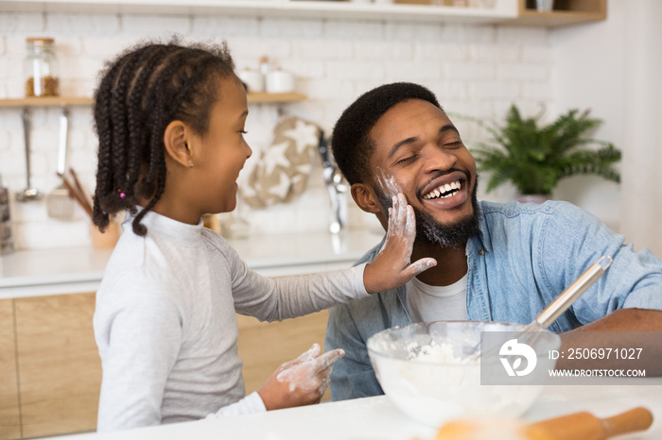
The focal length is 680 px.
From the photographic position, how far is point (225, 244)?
47.8 inches

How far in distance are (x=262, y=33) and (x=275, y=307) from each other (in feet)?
5.74

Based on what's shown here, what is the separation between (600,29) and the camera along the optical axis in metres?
3.09

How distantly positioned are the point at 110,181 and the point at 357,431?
1.86ft

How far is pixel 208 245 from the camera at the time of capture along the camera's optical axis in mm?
1141

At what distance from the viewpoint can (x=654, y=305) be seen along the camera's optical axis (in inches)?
42.9

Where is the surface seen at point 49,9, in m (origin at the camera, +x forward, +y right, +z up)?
(2.50, -1.04, 0.78)

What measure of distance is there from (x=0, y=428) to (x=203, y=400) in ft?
4.56

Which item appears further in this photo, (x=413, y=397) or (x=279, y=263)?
(x=279, y=263)

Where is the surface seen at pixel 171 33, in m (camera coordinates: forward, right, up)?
(2.66, -0.63, 0.74)

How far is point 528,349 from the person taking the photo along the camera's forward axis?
846 millimetres

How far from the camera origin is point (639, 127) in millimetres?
2639

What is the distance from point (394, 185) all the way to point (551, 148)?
1.71 metres

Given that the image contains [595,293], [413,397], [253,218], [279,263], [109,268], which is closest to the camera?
[413,397]

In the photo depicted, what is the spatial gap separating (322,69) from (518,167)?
93 cm

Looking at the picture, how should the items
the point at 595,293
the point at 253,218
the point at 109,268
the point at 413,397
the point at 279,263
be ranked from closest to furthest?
the point at 413,397 → the point at 109,268 → the point at 595,293 → the point at 279,263 → the point at 253,218

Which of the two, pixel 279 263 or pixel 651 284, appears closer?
pixel 651 284

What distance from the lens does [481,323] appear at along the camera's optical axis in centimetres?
98

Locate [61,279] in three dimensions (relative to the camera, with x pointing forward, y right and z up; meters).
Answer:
(2.06, -0.82, -0.18)

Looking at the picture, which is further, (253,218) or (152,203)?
(253,218)

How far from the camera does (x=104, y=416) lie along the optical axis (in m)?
0.90

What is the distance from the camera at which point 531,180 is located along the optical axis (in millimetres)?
2883

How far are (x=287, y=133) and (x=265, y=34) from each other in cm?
42
